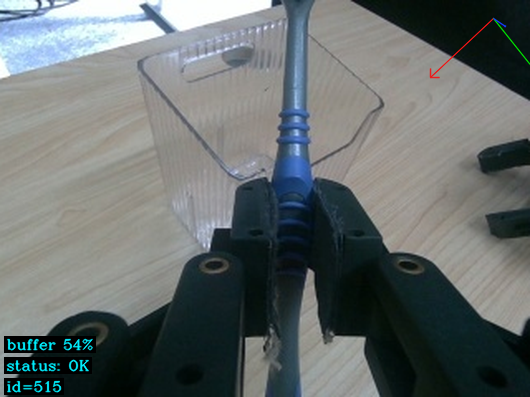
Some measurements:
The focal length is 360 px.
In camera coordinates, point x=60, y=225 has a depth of 24 centimetres.
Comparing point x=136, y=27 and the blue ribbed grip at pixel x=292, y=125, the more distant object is point x=136, y=27.
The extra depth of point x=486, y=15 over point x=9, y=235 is 89 centimetres.
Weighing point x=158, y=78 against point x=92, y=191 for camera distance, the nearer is point x=158, y=78.
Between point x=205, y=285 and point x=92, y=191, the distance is 23 centimetres.
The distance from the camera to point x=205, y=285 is 7 centimetres.
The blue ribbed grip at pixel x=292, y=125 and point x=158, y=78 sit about 12 centimetres from each other.
